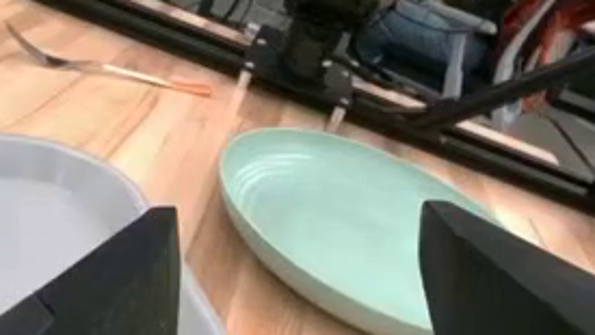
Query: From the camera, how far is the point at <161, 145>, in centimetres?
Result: The depth is 55 centimetres.
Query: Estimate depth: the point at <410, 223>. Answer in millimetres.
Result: Approximately 596 millimetres.
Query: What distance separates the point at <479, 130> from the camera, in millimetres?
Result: It's roughly 872 millimetres from the lens.
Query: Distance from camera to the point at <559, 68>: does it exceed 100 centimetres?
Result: Nope.
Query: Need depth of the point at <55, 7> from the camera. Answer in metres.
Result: I'd estimate 0.75 metres.
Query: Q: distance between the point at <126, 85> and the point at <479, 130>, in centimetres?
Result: Best guess: 45 centimetres.
